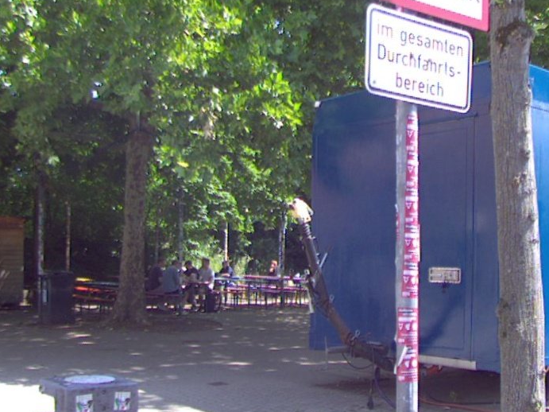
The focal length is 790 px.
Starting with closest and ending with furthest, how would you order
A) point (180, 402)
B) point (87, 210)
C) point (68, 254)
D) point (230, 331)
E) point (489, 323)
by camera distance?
point (489, 323)
point (180, 402)
point (230, 331)
point (68, 254)
point (87, 210)

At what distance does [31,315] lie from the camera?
19.1 metres

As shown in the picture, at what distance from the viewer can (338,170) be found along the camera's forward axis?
8.21 m

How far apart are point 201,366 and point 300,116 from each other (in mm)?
3109

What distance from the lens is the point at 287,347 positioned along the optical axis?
1198cm

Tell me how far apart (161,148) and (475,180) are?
11.0ft

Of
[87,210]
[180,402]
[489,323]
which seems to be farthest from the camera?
[87,210]

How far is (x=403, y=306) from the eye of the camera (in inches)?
291

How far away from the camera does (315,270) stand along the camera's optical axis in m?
6.82

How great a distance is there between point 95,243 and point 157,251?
2653 millimetres

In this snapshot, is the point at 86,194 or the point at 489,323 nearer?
the point at 489,323

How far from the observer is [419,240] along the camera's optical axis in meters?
7.30

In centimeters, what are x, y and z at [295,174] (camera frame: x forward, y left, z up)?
(891, -24, 33)

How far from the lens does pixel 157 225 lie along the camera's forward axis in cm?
3136

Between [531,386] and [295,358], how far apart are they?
10.7ft

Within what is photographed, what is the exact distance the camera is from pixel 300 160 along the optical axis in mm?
10098

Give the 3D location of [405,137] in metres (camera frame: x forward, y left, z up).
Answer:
(7.50, -1.24, 0.62)

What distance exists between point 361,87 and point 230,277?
2382 centimetres

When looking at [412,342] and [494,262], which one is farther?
[412,342]

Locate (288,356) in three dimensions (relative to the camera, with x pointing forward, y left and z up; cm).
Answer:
(1066, -20, -198)

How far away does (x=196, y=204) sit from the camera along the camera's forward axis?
892 inches

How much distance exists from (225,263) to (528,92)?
22564 millimetres

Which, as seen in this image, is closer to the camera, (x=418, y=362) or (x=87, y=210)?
(x=418, y=362)
